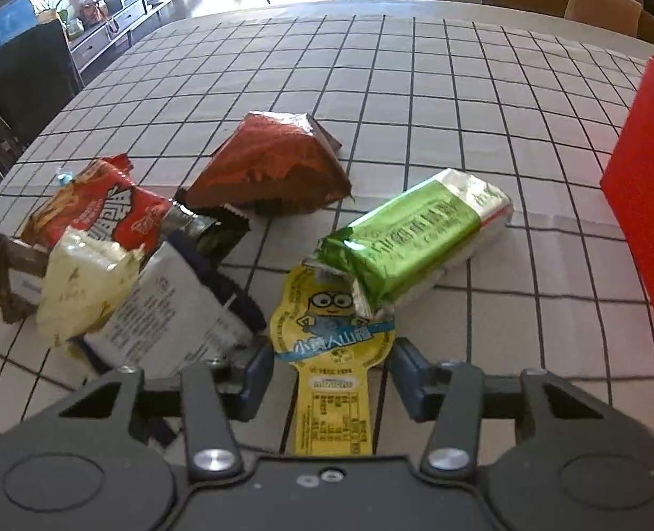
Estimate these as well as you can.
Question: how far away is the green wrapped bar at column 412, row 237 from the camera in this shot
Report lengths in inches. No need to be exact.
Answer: Estimated at 7 inches.

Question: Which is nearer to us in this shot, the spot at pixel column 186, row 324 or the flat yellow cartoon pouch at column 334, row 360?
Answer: That would be the flat yellow cartoon pouch at column 334, row 360.

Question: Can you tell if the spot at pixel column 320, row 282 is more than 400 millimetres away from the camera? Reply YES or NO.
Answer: NO.

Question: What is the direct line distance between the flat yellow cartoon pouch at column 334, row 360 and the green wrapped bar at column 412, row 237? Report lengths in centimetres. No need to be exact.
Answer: Approximately 7 centimetres.

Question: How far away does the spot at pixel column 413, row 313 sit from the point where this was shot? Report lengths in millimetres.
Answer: Looks like 192 millimetres.

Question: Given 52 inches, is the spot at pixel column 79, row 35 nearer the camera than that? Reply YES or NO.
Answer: NO.

